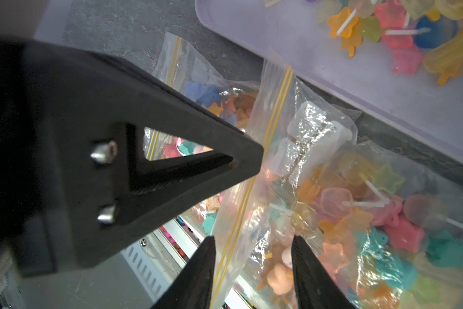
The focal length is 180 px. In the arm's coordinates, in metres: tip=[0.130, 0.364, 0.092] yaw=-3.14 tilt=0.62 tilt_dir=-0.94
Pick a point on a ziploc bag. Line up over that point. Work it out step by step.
Ziploc bag: pixel (300, 128)
Where the gripper would land: (277, 216)
Error right in the image ~ 0.019 m
Error up in the image ~ 0.066 m
Image right, in the arm's axes = (cos(yaw), sin(yaw)) = (cos(-3.14), sin(-3.14)) = (-1.000, -0.002)
Image up, in the arm's axes = (-sin(yaw), cos(yaw)) = (0.002, -1.000)
Move = error right * image right + error up * image up = 0.019 * (-1.000, -0.002) + 0.066 * (0.002, -1.000) = (-0.019, -0.066) m
New position = tip + move = (0.130, 0.364) + (-0.019, -0.066) = (0.111, 0.298) m
Distance to move = sqrt((-0.019)**2 + (-0.066)**2) = 0.069 m
Lined up already (within 0.02 m)? 0.069 >= 0.02, so no
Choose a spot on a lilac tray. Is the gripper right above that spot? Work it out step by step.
Lilac tray: pixel (449, 115)
Where the gripper would land: (277, 216)
Error right in the image ~ 0.117 m
Error up in the image ~ 0.074 m
Image right, in the arm's axes = (cos(yaw), sin(yaw)) = (cos(-3.14), sin(-3.14)) = (-1.000, -0.002)
Image up, in the arm's axes = (-sin(yaw), cos(yaw)) = (0.002, -1.000)
Move = error right * image right + error up * image up = 0.117 * (-1.000, -0.002) + 0.074 * (0.002, -1.000) = (-0.117, -0.074) m
New position = tip + move = (0.130, 0.364) + (-0.117, -0.074) = (0.013, 0.290) m
Distance to move = sqrt((-0.117)**2 + (-0.074)**2) = 0.138 m
Lined up (within 0.02 m)? 0.138 >= 0.02, so no
